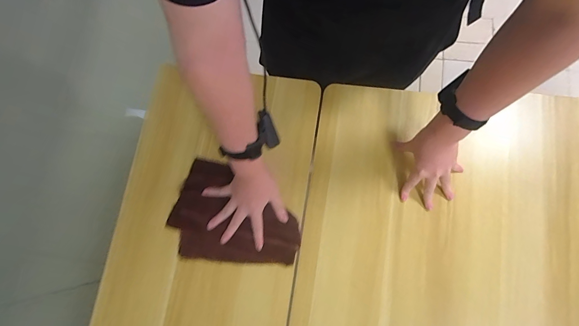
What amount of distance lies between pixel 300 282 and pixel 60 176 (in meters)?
0.998

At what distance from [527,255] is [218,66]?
0.702 meters

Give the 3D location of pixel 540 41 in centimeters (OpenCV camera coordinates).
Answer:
(30.2, -14.6, 35.2)

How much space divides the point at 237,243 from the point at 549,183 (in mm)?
699

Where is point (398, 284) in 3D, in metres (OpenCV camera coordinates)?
(0.224, 0.249, 0.602)

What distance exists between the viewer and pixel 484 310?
1.908 ft

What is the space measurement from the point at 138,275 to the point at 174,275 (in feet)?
0.276

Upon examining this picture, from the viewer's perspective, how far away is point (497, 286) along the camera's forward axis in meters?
0.590

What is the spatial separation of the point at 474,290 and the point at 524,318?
0.108 meters

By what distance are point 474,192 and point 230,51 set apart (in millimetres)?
571

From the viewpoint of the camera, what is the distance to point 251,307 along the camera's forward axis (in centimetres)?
61.9

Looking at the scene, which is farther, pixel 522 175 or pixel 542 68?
pixel 522 175

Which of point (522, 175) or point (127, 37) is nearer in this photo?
point (522, 175)

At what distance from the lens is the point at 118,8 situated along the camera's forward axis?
1.089m

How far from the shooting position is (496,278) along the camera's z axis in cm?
59.1

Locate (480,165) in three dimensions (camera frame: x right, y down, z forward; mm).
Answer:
(417, 4, 640)

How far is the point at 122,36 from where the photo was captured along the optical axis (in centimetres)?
115.6

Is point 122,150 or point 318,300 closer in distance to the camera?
point 318,300

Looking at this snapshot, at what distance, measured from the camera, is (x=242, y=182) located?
1.951 ft

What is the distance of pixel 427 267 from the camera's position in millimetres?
605

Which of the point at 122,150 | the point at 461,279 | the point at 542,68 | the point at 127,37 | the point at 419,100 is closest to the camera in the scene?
the point at 542,68

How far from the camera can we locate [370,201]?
25.53 inches

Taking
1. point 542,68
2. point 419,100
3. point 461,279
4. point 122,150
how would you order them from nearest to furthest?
point 542,68 → point 461,279 → point 419,100 → point 122,150
